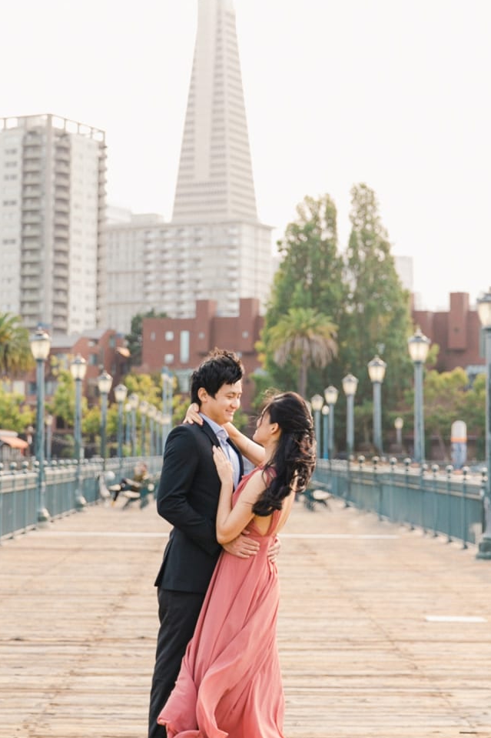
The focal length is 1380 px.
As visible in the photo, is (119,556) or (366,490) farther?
(366,490)

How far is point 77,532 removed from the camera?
27.7m

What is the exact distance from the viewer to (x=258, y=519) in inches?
222

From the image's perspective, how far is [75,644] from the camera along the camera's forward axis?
36.5 feet

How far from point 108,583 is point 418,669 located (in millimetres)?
7228

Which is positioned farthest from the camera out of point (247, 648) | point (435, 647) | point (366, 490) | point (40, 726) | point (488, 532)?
point (366, 490)

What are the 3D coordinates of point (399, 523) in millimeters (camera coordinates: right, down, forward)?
(3513, 3532, 31681)

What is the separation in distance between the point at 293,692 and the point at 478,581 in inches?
338

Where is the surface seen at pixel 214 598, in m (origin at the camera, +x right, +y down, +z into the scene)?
(-0.13, 0.95, 5.73)

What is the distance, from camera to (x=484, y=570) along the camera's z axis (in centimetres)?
1878

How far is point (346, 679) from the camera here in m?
9.53

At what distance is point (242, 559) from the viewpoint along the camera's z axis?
18.8ft

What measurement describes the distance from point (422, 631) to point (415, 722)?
4313mm

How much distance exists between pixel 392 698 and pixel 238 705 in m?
3.24

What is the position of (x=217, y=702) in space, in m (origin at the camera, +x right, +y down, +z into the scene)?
(-0.12, 1.35, 5.62)

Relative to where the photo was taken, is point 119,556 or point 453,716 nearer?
point 453,716

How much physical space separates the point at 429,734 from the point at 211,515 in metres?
2.47

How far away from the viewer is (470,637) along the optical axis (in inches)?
464

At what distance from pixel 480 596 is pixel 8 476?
447 inches

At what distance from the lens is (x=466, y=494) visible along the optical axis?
22854 millimetres

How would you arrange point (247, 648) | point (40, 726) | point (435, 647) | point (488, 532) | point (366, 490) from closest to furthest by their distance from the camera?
1. point (247, 648)
2. point (40, 726)
3. point (435, 647)
4. point (488, 532)
5. point (366, 490)

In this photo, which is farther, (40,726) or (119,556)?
(119,556)

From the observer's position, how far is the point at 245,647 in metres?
5.63
